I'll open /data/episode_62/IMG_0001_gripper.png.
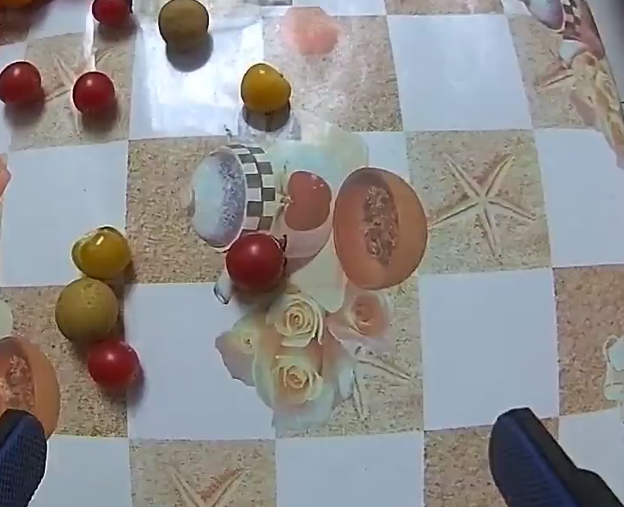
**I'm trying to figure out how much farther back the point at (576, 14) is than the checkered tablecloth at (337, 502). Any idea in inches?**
1.7

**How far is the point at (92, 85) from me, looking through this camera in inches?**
8.4

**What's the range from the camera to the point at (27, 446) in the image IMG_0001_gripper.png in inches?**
3.6

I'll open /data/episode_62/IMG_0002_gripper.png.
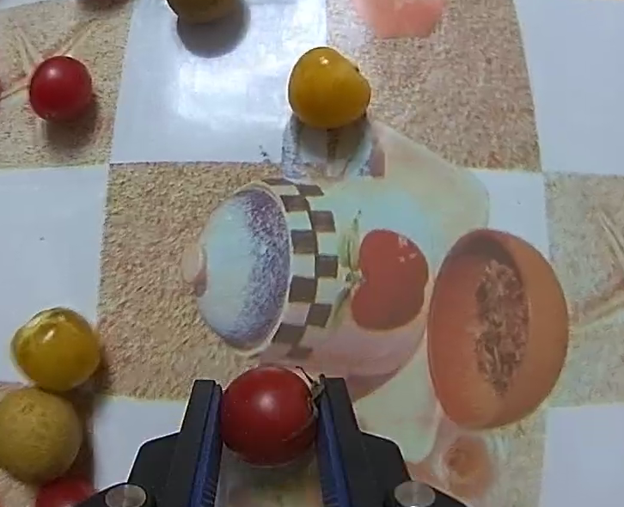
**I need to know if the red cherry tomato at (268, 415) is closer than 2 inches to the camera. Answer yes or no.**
No.

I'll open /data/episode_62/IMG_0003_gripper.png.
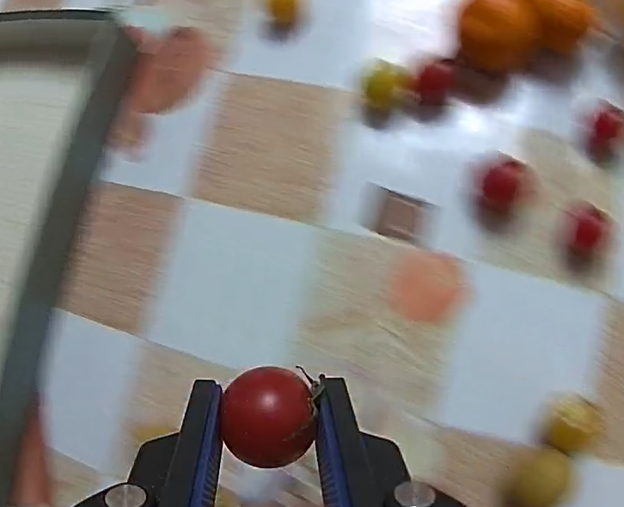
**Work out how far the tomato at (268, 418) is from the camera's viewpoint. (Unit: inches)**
3.9

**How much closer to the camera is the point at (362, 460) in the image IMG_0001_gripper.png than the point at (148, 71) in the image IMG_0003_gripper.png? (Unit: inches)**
1.7

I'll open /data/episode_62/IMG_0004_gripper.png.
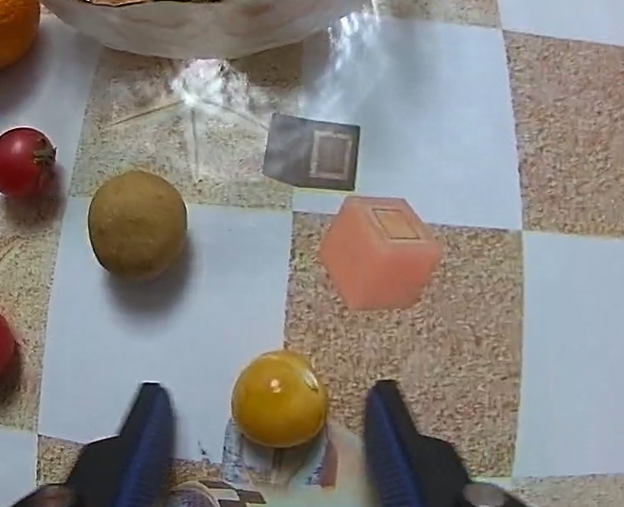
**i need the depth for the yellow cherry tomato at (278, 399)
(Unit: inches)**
4.3

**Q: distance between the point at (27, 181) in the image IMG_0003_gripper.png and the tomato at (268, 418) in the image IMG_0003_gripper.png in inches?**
8.3

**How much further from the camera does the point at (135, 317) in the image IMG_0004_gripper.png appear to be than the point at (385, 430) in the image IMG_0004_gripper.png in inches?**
1.1

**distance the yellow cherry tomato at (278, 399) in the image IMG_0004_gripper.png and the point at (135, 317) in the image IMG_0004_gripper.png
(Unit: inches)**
1.8

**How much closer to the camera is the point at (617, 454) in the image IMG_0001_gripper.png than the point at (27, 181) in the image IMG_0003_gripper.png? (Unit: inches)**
1.5

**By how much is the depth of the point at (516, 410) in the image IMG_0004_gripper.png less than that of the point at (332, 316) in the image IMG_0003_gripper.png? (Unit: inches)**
3.4

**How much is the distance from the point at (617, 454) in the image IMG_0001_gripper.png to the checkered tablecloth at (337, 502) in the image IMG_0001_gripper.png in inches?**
5.3

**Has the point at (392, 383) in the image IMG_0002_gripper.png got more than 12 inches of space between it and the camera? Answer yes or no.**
No.

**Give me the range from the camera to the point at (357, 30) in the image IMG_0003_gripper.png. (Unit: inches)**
9.4

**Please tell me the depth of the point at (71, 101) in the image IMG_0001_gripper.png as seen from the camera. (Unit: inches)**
9.0

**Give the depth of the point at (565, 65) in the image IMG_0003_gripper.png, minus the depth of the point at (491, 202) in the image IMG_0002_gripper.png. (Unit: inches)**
3.1

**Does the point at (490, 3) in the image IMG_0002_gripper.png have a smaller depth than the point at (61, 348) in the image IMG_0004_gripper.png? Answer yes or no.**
No.

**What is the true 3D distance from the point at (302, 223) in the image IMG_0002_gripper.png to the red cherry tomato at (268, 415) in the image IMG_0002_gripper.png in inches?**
2.2

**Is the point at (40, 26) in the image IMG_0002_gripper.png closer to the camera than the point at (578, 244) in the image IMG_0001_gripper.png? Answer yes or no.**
Yes.

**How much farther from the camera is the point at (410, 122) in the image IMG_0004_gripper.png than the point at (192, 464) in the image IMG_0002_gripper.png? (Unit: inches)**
2.5

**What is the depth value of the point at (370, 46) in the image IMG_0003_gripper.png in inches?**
9.3

